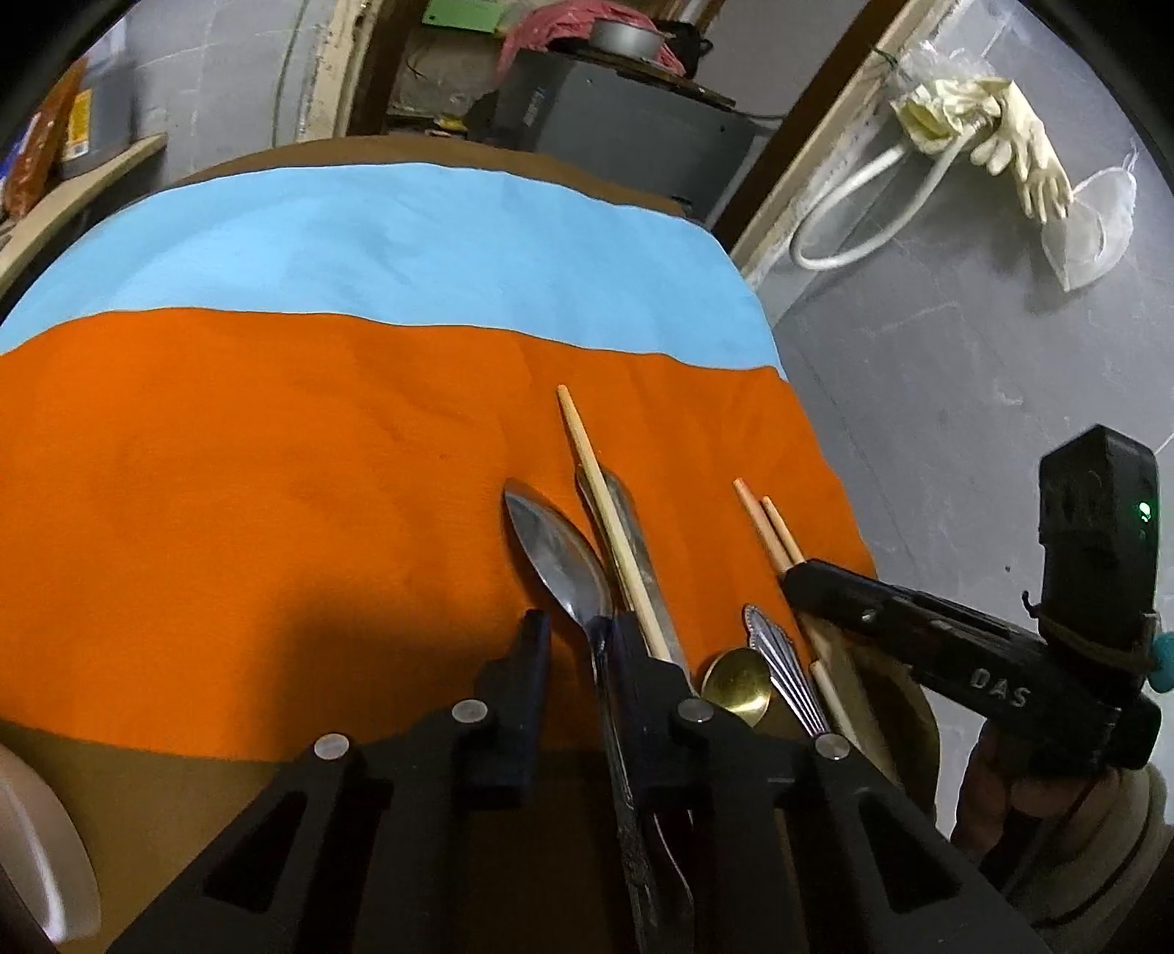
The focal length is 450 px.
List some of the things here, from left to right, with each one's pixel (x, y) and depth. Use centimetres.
silver table knife: [624, 503], 15.0 cm
wooden chopstick: [632, 581], 13.0 cm
gold spoon: [737, 681], 12.4 cm
wooden chopstick: [833, 669], 15.0 cm

